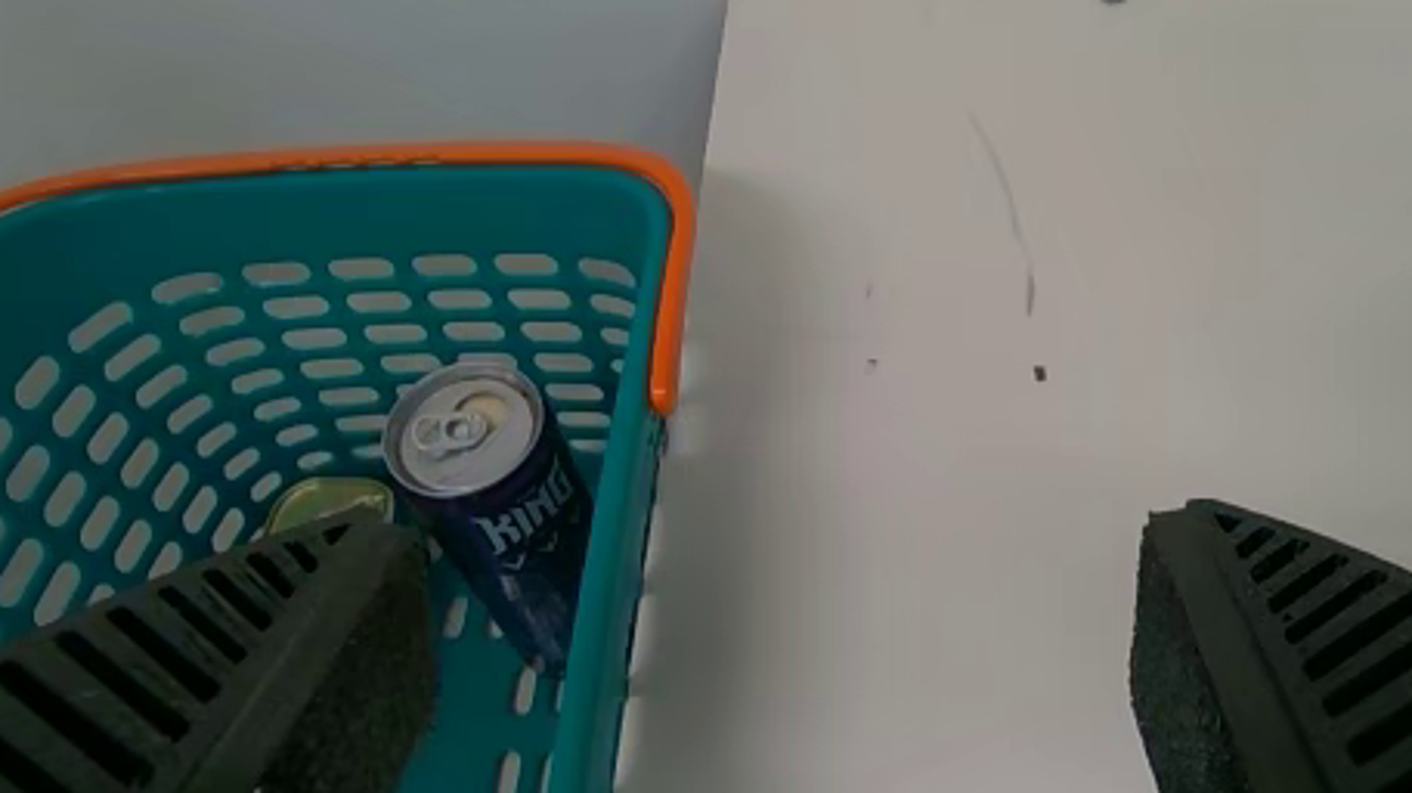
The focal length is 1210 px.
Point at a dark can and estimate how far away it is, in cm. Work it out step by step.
Pixel: (481, 466)
Opposite edges: (444, 547), (581, 474)
Size in pixels = √((581 - 444)² + (547 - 474)²) = 155 px
Real size ≈ 5.2 cm
Depth = focal length × real size / size in pixels = 1210 × 5.2 / 155 = 40.6 cm
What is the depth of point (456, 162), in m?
0.439
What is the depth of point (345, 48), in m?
0.584
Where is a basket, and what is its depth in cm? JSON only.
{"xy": [116, 354], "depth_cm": 46.8}
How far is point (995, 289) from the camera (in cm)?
43.9
